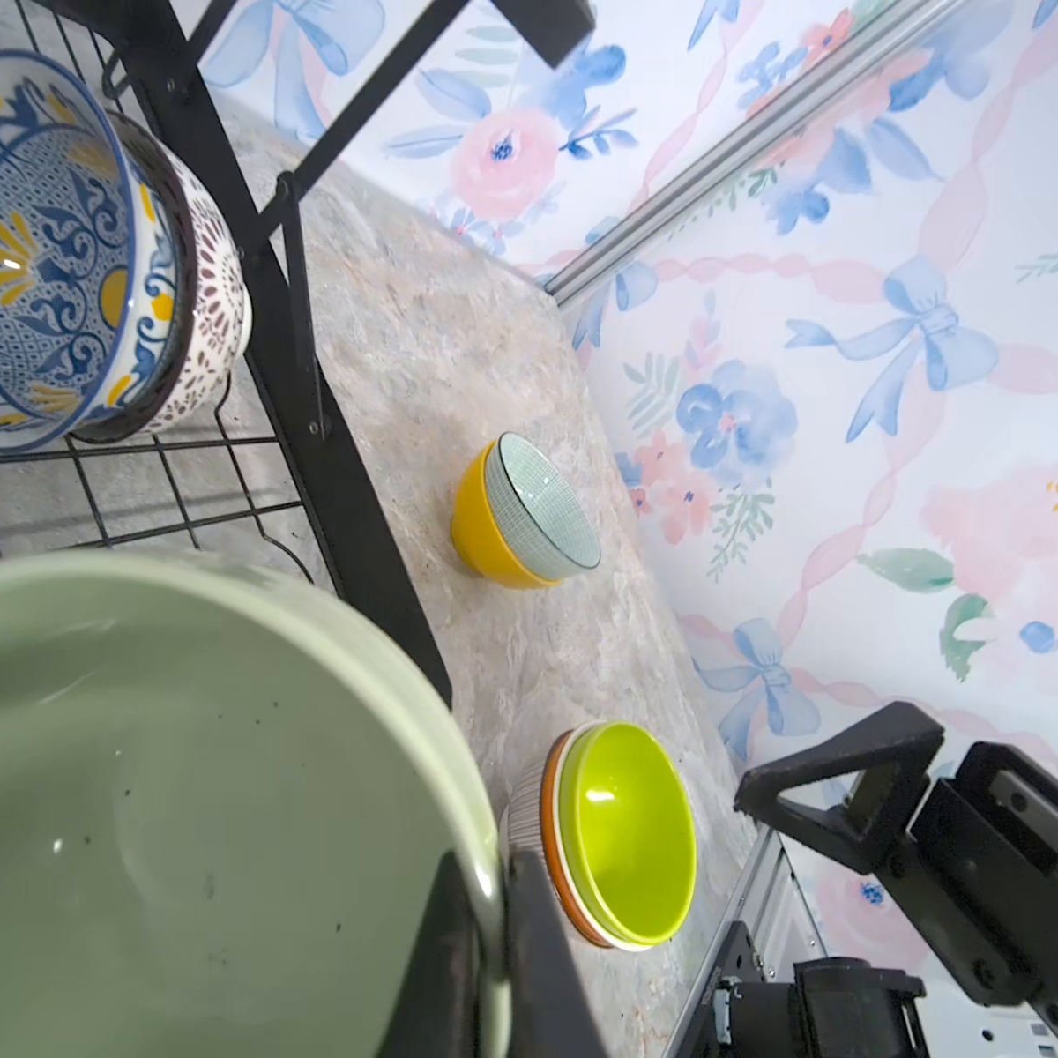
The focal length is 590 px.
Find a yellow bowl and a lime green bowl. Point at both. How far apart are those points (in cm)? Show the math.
Yellow bowl: pixel (478, 538), depth ≈ 40.7 cm
Lime green bowl: pixel (630, 846), depth ≈ 37.5 cm
Difference across the image ≈ 20.7 cm
Depth difference = 40.7 − 37.5 = 3.2 cm
Total distance = √(difference across the image² + depth difference²) = √(20.7² + 3.2²) = 20.9 cm
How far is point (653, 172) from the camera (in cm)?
69.6
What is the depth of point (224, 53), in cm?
41.9
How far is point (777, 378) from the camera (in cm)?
70.1
